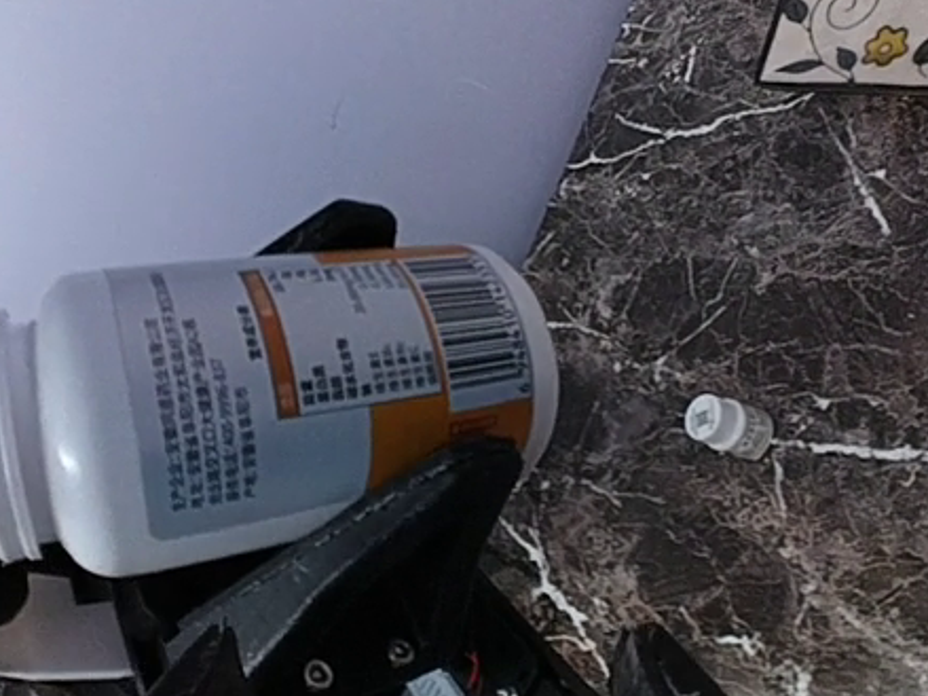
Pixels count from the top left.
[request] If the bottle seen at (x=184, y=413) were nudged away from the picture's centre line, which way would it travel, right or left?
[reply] Left
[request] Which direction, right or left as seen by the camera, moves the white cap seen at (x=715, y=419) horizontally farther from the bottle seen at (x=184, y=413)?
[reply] Right
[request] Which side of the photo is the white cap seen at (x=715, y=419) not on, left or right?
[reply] Left
